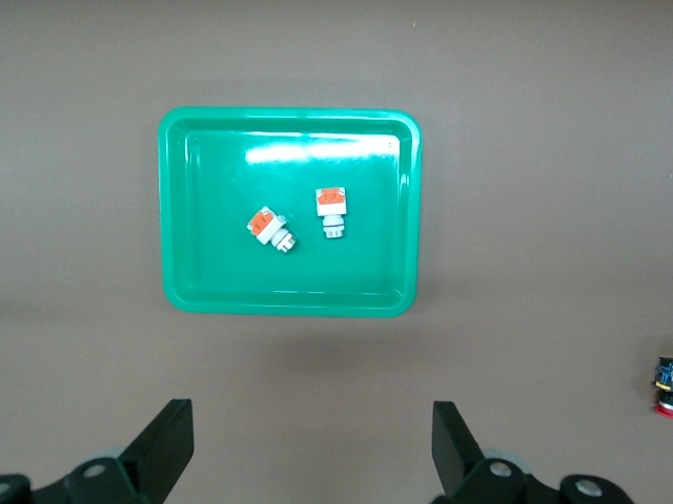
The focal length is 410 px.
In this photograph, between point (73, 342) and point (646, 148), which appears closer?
point (646, 148)

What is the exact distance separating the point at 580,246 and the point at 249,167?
455mm

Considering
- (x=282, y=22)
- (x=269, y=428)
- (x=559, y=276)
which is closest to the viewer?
(x=282, y=22)

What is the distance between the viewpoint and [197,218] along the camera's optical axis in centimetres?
55.1

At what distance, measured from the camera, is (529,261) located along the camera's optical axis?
1.795 ft

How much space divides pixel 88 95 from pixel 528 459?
0.789 m

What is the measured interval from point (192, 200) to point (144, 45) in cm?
20.5

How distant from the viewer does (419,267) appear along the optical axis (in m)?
0.552

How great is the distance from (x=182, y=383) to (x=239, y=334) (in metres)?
0.112

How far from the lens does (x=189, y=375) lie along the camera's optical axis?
57.8 centimetres

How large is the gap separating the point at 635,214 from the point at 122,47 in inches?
27.85

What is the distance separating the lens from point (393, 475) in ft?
1.937

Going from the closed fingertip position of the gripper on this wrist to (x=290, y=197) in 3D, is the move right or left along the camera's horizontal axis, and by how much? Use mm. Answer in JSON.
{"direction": "left", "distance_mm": 55}

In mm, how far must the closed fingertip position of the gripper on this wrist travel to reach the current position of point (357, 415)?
448

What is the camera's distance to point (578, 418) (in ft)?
1.883

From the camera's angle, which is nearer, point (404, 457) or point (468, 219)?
point (468, 219)

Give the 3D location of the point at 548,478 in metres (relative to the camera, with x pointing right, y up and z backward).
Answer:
(0.303, -0.322, -0.586)

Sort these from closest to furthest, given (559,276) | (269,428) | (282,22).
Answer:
1. (282,22)
2. (559,276)
3. (269,428)

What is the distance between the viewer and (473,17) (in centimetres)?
50.9

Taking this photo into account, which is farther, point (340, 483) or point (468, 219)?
point (340, 483)

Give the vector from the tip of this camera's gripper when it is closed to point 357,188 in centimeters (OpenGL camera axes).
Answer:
(3.3, 15.3, -37.7)

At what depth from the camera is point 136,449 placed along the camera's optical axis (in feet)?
0.378

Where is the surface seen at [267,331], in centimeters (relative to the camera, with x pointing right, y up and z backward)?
(-10.0, -10.4, -56.8)

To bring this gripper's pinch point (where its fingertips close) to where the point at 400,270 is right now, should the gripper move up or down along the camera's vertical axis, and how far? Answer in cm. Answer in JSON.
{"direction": "up", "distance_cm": 4.4}

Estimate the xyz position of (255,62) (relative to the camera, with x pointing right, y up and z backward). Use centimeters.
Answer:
(-10.9, 25.0, -52.1)

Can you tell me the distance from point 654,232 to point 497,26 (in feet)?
1.118

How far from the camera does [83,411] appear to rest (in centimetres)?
58.9
